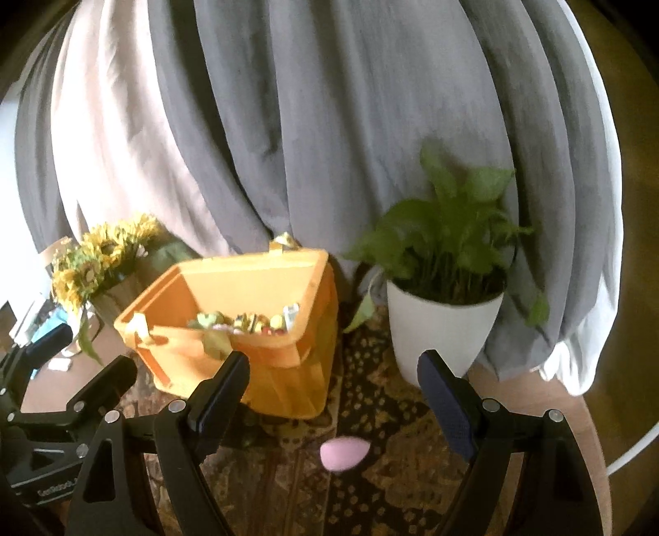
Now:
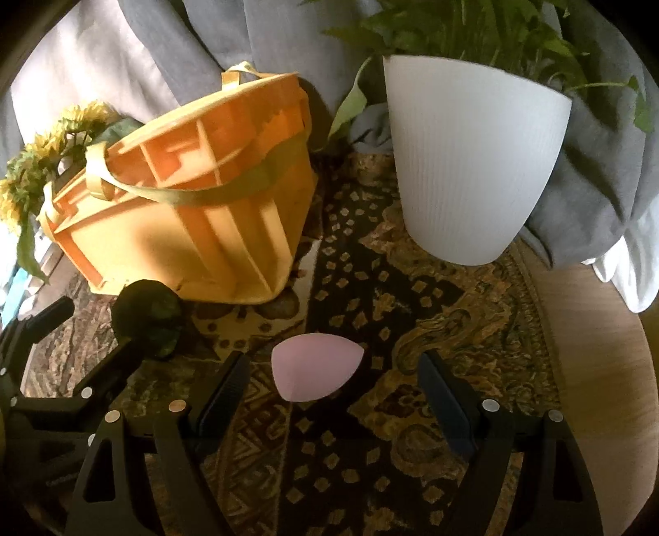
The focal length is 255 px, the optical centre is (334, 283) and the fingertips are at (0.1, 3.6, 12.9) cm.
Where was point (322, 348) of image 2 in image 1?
[347, 443]
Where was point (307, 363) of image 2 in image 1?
[338, 451]
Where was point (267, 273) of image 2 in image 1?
[312, 399]
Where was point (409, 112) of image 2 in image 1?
[399, 316]
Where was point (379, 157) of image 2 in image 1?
[381, 308]
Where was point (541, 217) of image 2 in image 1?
[493, 346]
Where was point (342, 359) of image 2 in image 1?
[358, 449]
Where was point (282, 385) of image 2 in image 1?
[325, 463]
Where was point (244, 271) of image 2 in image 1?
[300, 400]
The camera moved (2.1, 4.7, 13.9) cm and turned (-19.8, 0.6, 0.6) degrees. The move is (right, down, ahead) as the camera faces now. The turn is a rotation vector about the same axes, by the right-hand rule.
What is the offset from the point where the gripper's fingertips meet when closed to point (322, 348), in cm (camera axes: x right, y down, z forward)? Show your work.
In image 1: (347, 443)
Lens distortion: too large to triangulate
Depth: about 13.1 cm
Right of the camera = (x - centre x) * depth / focal length = (322 - 334) * 13.1 / 255 = -0.6 cm
Down from the camera = (y - centre y) * depth / focal length = (348 - 283) * 13.1 / 255 = 3.3 cm
From the fingertips = (right, down, depth) - fingertips = (-0.6, 3.3, 13.1) - (0.1, 3.6, 12.9) = (-0.7, -0.3, 0.2) cm
Between the fingers? yes
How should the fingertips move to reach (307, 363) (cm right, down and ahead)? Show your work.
In image 1: (338, 451)
Lens distortion: too large to triangulate
Depth: about 12.7 cm
Right of the camera: about -1.4 cm
Down from the camera: about 4.2 cm
From the fingertips = (right, down, depth) - fingertips = (-1.4, 4.2, 12.7) - (0.1, 3.6, 12.9) = (-1.5, 0.6, -0.2) cm
Between the fingers? yes
